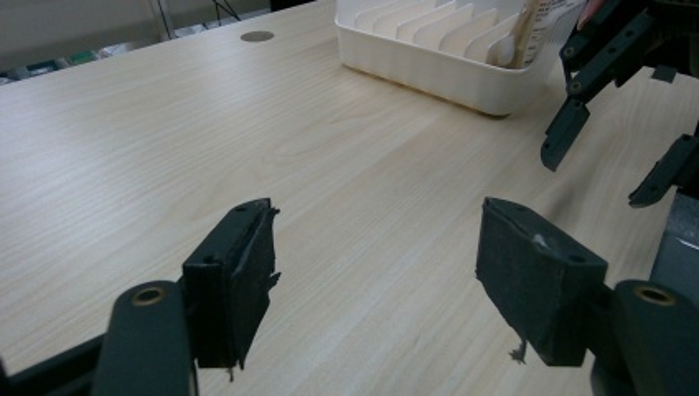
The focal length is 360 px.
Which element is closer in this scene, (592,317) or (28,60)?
(592,317)

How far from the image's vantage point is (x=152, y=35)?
1.395 m

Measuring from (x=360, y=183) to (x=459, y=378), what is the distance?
15.1 cm

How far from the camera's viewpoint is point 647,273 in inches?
8.36

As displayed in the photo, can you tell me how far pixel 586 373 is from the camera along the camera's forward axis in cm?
16.7

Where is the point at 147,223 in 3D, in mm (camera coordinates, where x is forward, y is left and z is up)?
(243, 137, -18)

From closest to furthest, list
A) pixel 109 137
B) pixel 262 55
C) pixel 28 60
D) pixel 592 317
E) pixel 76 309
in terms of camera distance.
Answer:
pixel 592 317, pixel 76 309, pixel 109 137, pixel 262 55, pixel 28 60

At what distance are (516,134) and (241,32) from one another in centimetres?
43.8

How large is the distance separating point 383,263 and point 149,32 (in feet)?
5.139

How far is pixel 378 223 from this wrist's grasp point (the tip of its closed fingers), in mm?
131

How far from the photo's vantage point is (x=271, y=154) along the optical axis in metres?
0.305

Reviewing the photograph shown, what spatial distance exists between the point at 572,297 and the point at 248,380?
0.148 meters

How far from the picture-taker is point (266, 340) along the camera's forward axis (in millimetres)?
180

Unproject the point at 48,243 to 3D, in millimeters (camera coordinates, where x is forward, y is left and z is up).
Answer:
(230, 194, -30)

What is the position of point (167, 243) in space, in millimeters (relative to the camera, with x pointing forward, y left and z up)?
(230, 117, -30)

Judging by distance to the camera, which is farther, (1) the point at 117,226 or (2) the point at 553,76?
(2) the point at 553,76

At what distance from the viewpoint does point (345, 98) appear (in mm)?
381

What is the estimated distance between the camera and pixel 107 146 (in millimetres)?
315

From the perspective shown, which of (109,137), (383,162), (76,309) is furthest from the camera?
(109,137)

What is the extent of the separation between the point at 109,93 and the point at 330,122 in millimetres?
257

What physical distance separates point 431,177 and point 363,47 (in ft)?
0.627

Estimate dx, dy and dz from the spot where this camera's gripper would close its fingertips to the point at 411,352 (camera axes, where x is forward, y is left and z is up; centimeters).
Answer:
(6.3, -2.1, -7.0)

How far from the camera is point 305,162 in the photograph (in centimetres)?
29.5

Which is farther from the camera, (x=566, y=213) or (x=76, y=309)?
(x=566, y=213)

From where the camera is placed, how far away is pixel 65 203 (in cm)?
25.8

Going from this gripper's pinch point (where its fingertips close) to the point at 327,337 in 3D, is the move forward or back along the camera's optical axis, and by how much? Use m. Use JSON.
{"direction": "forward", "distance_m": 0.069}

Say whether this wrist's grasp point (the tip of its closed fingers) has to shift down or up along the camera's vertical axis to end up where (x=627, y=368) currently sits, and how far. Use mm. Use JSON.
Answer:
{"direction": "down", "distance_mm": 21}
